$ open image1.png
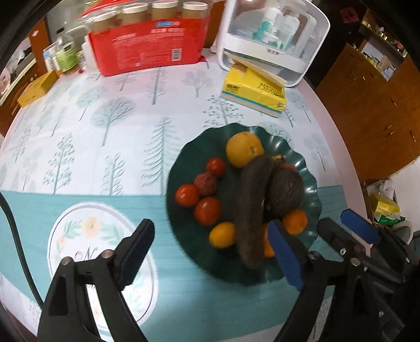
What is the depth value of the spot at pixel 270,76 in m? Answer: 0.240
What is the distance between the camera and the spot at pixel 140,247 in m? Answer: 0.086
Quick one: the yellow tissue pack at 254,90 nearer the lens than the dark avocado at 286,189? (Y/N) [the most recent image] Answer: N
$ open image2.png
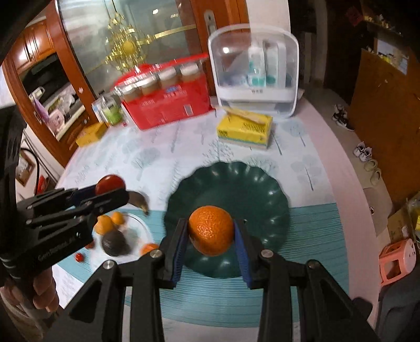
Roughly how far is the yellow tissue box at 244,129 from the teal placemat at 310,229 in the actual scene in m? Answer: 0.270
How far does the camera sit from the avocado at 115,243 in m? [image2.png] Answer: 0.263
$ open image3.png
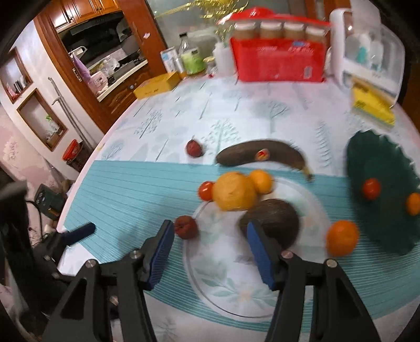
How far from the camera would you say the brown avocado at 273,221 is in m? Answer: 0.147
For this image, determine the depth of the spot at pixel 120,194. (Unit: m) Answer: 0.290
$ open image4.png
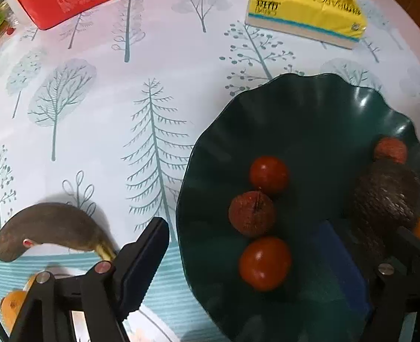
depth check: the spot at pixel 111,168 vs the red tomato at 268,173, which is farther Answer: spot at pixel 111,168
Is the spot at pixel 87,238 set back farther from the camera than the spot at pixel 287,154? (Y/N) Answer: N
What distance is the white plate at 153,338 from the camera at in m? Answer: 0.144
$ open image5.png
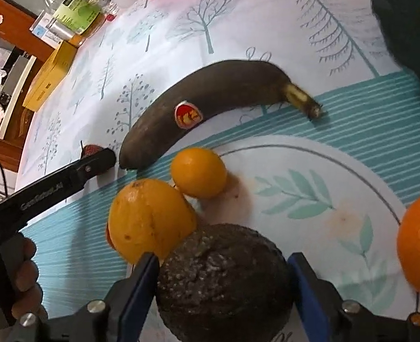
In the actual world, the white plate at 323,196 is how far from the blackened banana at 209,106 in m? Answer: 0.091
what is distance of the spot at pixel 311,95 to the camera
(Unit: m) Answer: 0.144
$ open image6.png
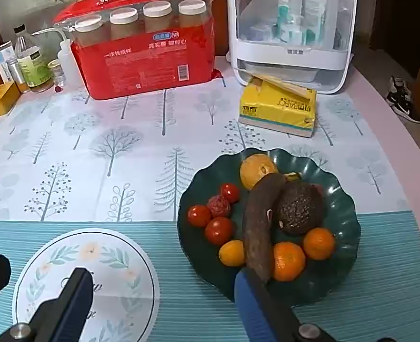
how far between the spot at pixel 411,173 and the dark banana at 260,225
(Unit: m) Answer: 0.345
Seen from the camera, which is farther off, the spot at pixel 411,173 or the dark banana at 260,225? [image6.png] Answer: spot at pixel 411,173
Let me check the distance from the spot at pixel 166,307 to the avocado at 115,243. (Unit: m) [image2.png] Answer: 0.158
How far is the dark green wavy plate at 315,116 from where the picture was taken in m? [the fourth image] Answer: 0.176
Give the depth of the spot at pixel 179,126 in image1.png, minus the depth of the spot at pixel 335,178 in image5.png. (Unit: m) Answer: 0.144
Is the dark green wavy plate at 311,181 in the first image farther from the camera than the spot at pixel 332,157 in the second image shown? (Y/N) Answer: N
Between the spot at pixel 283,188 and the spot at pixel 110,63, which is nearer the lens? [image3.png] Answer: spot at pixel 283,188
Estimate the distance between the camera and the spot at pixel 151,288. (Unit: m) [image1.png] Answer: 0.164
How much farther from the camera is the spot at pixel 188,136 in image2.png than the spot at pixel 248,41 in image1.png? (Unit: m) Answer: 0.215
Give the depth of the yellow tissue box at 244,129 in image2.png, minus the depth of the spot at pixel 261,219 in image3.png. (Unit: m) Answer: 0.217
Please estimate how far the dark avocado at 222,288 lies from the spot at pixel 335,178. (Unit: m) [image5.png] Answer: 0.083
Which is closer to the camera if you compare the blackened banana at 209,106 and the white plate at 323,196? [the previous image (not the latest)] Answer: white plate
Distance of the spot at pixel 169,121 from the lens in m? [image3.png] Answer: 0.385
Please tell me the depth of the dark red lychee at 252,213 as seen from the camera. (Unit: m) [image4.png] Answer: 0.138
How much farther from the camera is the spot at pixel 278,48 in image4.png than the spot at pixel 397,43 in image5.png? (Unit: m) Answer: 0.115
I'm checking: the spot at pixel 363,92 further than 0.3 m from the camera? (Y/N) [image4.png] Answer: N
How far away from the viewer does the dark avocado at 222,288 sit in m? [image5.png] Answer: 0.082
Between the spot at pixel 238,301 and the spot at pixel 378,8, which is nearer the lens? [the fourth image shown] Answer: spot at pixel 238,301
